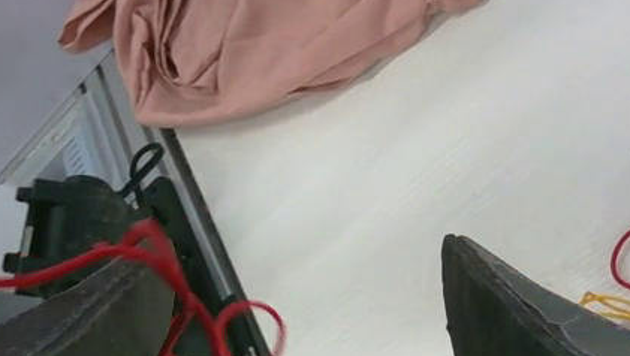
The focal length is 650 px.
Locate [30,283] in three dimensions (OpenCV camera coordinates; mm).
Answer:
(-178, 66, 404)

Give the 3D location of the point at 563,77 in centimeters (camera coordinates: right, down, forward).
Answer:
(15.7, -6.4, 40.8)

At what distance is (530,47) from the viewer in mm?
429

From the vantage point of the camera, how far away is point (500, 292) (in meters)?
0.106

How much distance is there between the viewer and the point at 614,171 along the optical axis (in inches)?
14.63

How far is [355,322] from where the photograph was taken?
43.5 cm

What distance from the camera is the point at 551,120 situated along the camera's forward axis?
15.86 inches

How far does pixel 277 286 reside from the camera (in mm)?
484

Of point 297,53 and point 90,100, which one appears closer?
point 297,53

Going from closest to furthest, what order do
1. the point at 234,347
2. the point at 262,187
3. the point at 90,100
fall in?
the point at 234,347 < the point at 262,187 < the point at 90,100

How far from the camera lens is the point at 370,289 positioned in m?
0.438

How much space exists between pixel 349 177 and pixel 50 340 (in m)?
0.398

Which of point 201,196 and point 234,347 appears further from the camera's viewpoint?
point 201,196

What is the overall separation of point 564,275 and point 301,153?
22.5cm

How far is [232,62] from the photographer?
1.805ft

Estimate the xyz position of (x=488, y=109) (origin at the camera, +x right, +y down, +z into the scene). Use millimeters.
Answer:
(116, -45, 431)

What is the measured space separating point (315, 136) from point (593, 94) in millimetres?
208

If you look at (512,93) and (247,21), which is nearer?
(512,93)

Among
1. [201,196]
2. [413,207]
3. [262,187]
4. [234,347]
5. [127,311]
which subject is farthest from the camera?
[201,196]

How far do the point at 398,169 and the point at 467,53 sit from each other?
9.6cm

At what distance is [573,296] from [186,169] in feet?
1.164

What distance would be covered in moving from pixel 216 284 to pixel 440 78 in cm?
23.6

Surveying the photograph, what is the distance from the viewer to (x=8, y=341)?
86 mm
